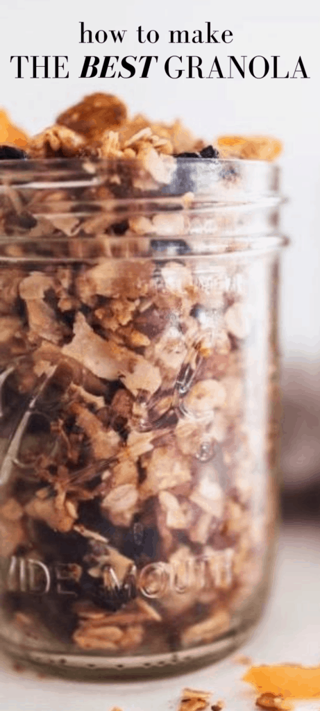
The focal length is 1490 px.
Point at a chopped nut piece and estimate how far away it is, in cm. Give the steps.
Position in the image: (94, 115)
Opposite edges: (57, 123), (125, 107)
Size in pixels = √((125 - 57)² + (123 - 107)²) = 70 px
Actual size ≈ 1.7 cm
Depth = focal length × actual size / size in pixels = 1490 × 1.7 / 70 = 36.2 cm
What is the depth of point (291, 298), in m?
0.43
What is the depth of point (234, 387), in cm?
32.9
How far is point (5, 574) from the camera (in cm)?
32.9
